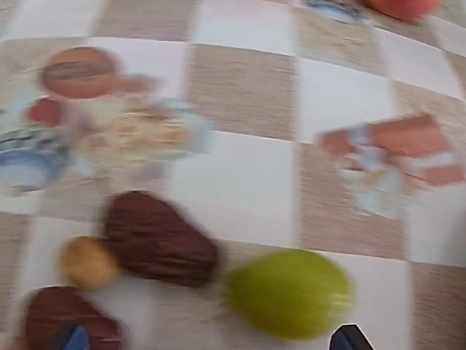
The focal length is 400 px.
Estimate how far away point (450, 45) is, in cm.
26.6
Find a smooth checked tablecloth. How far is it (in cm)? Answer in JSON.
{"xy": [244, 90], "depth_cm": 22.3}
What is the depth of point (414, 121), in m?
0.22
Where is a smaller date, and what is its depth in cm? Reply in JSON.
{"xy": [51, 312], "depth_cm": 14.5}
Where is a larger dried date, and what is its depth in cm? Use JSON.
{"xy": [160, 241], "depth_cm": 16.1}
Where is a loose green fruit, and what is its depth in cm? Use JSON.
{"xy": [289, 292], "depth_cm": 15.3}
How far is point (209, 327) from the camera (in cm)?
17.6
